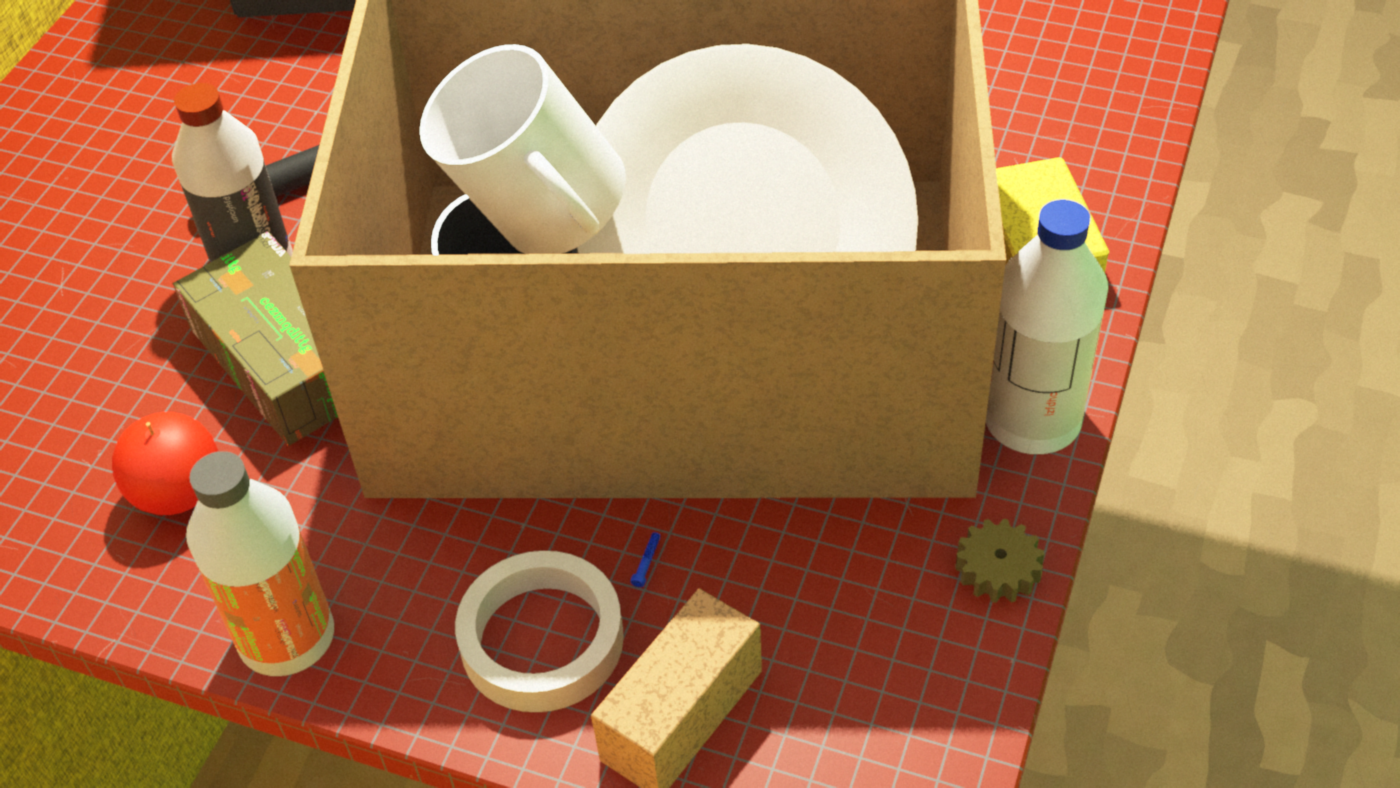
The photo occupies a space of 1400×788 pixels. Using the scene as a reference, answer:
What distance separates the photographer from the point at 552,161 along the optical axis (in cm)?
102.4

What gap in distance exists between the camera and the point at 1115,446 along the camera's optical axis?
230.6cm

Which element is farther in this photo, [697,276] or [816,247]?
[816,247]

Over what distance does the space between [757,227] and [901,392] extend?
0.536 ft

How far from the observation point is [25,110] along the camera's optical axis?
56.01 inches

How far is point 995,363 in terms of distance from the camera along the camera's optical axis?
3.670 ft

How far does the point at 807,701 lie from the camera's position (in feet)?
3.418

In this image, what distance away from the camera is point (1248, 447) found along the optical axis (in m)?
2.295

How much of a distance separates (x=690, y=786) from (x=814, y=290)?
0.294 m

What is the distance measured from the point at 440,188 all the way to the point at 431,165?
2.2cm

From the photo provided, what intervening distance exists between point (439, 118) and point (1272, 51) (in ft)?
6.821

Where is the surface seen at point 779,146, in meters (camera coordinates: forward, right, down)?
(1.149, 0.052, -0.162)

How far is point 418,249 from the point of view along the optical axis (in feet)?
4.219

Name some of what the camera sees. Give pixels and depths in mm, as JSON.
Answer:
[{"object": "bottle", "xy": [223, 175], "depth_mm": 1197}]

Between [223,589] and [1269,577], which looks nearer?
[223,589]

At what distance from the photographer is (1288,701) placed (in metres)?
2.054

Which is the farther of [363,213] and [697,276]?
[363,213]

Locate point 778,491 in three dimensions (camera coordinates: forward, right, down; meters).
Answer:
(1.133, 0.051, 0.063)
